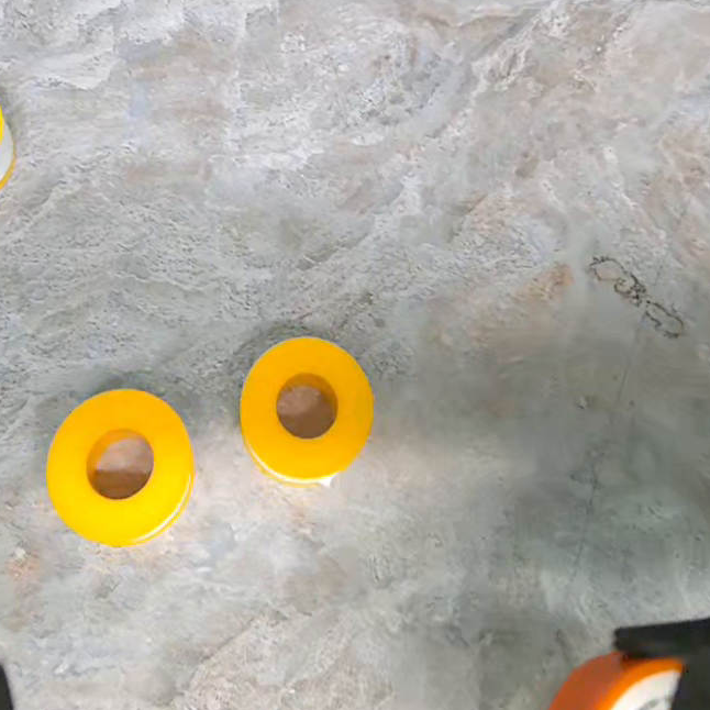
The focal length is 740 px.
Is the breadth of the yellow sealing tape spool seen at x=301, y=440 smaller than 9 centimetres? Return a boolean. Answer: true
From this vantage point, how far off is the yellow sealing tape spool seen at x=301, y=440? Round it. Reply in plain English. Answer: From the lens, the yellow sealing tape spool seen at x=301, y=440 is about 32 centimetres away.
